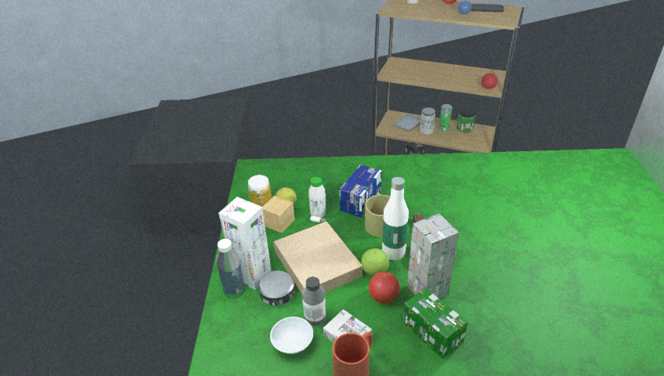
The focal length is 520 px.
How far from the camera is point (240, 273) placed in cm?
121.7

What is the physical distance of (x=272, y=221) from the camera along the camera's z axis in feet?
4.62

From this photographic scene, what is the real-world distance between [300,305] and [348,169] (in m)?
0.55

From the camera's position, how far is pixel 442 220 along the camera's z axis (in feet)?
3.74

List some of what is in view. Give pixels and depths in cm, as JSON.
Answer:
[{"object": "box", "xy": [434, 323], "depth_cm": 108.5}, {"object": "bottle", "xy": [229, 270], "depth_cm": 118.4}]

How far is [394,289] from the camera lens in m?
1.18

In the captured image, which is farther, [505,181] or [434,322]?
[505,181]

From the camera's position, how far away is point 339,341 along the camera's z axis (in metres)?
1.04

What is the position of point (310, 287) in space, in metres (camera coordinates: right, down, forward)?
(-0.046, 0.212, 1.111)

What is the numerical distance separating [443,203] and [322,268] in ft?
1.46

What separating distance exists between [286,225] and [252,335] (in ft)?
1.16

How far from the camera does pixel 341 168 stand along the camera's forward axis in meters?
1.65

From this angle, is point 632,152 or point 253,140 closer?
point 632,152

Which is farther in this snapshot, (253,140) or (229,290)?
(253,140)

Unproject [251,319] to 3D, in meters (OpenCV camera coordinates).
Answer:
(-0.184, 0.300, 1.194)

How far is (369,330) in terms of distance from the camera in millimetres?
1129

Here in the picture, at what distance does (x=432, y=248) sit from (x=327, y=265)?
0.28 meters

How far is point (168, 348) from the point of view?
2.07 meters
